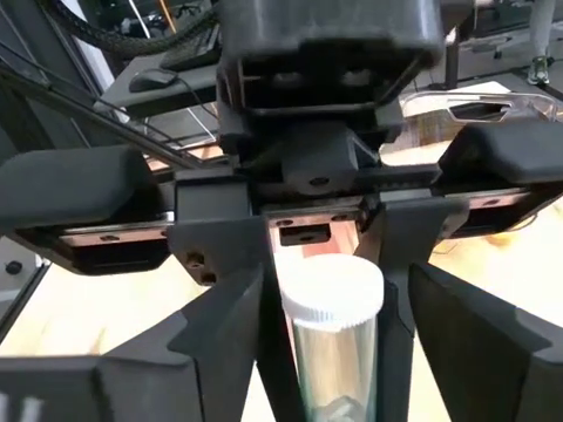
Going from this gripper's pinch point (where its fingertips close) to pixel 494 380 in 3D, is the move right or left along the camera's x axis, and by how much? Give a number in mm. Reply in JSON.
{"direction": "right", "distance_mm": 20}

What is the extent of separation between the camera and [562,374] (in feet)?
0.159

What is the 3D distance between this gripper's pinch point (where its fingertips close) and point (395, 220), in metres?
0.024

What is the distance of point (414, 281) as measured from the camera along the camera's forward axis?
0.323 ft

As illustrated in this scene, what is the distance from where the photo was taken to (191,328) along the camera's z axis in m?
0.067

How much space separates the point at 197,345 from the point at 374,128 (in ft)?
0.293

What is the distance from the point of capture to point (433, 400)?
279 millimetres

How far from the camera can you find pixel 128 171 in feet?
0.405

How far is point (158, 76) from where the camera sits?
2.863 ft

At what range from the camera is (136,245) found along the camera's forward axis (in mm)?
148

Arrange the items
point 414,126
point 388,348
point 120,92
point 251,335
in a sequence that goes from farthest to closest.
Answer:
1. point 120,92
2. point 414,126
3. point 388,348
4. point 251,335

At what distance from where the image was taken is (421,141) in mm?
504

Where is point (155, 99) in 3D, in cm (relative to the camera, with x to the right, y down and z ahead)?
(-28.2, -25.2, 86.9)

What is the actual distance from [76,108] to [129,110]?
0.375 m

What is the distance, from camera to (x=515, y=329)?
0.204 feet

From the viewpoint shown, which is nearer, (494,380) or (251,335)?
(494,380)

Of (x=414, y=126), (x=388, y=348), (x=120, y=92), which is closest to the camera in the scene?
(x=388, y=348)

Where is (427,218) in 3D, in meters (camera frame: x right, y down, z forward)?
(0.046, 0.002, 0.116)

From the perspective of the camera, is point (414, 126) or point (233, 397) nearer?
point (233, 397)

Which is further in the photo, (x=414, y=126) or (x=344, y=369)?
(x=414, y=126)

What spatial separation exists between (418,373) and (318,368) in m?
0.243

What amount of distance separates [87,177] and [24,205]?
0.019 m

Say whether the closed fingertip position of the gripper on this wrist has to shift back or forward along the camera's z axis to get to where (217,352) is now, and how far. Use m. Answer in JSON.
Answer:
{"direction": "back", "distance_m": 0.040}

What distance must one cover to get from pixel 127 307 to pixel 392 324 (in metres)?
0.385

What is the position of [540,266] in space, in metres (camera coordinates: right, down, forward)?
(0.252, 0.054, 0.350)

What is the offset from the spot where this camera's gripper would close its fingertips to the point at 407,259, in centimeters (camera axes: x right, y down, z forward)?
(2.4, -0.2, 1.4)
